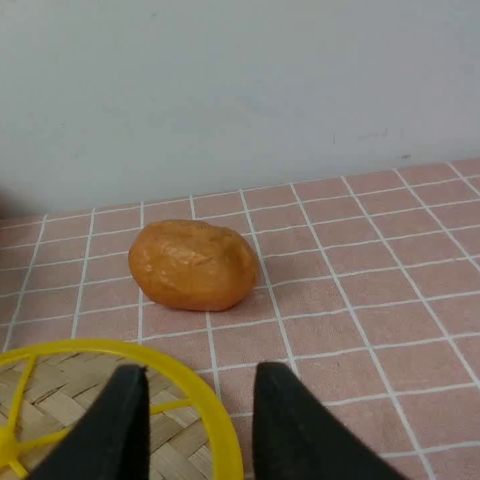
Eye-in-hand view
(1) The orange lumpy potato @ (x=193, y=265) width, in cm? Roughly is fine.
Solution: Around 6 centimetres.
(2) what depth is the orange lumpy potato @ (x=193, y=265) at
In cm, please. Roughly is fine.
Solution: Around 40 centimetres.
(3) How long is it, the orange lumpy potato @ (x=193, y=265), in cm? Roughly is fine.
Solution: Around 9 centimetres.
